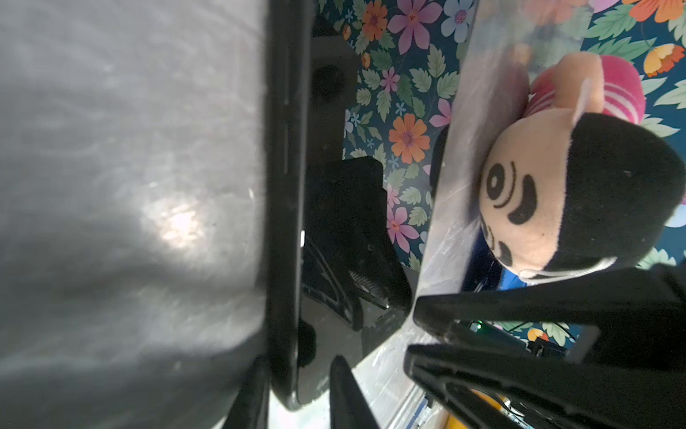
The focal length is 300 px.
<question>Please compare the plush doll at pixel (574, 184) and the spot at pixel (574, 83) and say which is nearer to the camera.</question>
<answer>The plush doll at pixel (574, 184), I think.</answer>
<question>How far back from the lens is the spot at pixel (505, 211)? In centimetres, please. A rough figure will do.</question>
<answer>Maybe 21 centimetres.</answer>
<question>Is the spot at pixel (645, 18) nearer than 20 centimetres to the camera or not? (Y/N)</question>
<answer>N</answer>
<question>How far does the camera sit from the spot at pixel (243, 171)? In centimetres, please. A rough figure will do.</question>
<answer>Roughly 7 centimetres from the viewpoint.</answer>
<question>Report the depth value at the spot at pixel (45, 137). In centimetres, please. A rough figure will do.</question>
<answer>4 centimetres, roughly.</answer>
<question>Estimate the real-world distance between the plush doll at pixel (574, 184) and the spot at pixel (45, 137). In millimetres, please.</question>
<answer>Estimated: 220 millimetres.</answer>
